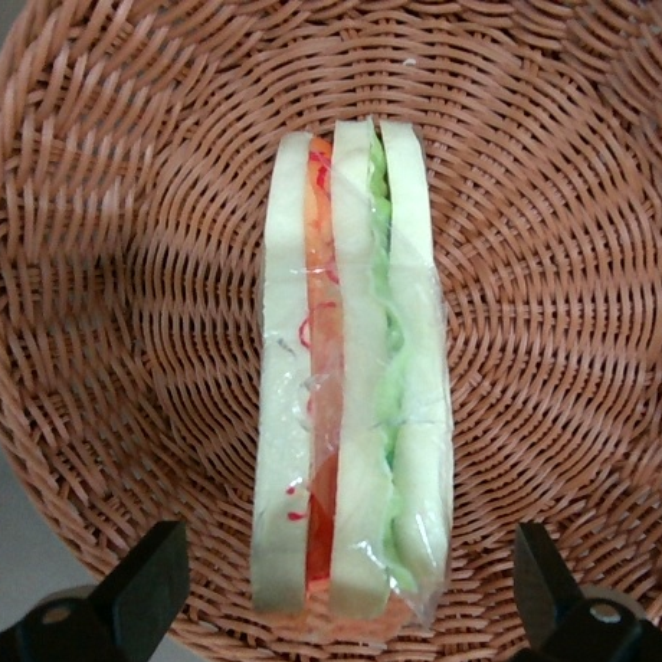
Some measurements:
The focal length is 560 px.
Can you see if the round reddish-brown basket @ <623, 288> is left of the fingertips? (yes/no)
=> No.
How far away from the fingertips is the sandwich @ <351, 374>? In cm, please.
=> 5.3
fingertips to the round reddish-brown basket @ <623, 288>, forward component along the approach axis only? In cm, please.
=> 5.5
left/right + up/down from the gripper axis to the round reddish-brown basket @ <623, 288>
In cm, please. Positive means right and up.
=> [9.7, 6.8]
